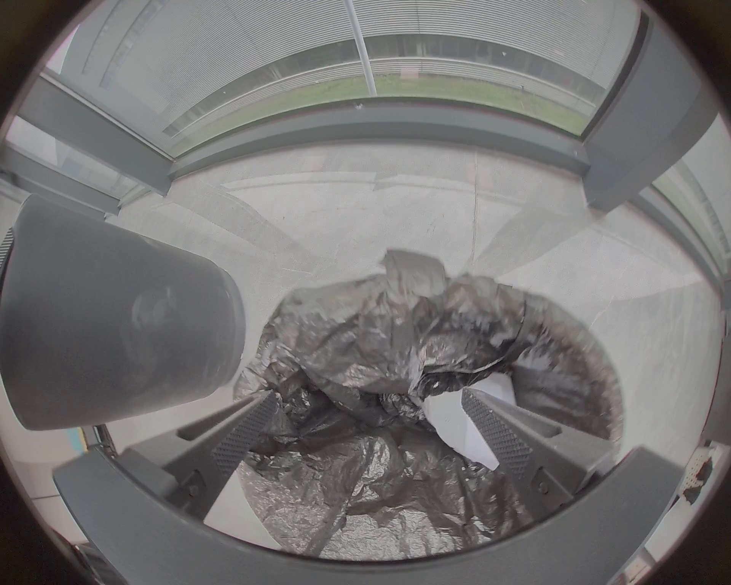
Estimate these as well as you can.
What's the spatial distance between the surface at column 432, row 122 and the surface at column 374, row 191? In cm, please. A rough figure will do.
19 centimeters
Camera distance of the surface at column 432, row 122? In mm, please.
297 millimeters
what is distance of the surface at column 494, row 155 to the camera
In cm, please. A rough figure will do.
30 centimeters
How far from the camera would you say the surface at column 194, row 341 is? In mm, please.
248 millimeters
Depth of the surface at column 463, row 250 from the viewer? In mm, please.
303 millimeters
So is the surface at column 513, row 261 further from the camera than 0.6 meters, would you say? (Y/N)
N
